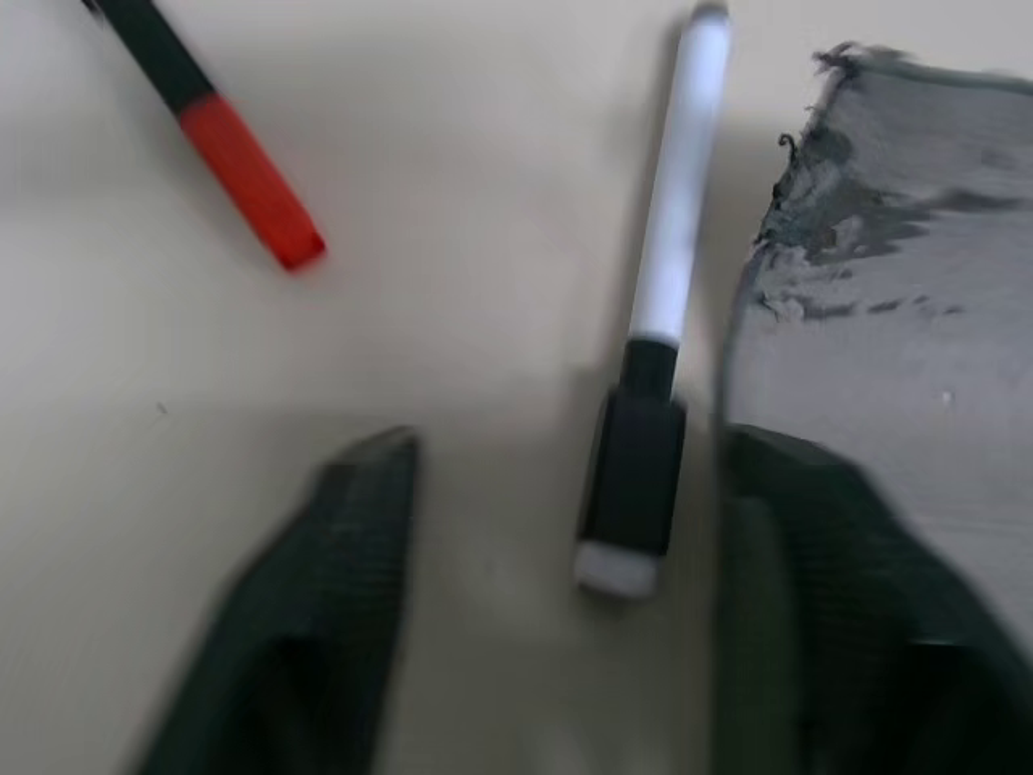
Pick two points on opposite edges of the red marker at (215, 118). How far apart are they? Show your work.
Actual span ≈ 1.1 cm
Opposite edges: (187, 139), (231, 107)
Apparent span = √((231 - 187)² + (139 - 107)²) = 54 px
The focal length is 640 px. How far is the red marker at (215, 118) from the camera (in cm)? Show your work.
Distance = focal length × actual span / apparent span = 640 × 1.1 / 54 = 13.0 cm
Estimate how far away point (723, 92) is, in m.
0.130
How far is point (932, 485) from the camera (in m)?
0.103
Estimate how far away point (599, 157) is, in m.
0.131
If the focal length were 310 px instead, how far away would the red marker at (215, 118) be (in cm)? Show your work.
Distance = focal length × actual span / apparent span = 310 × 1.1 / 54 = 6.3 cm
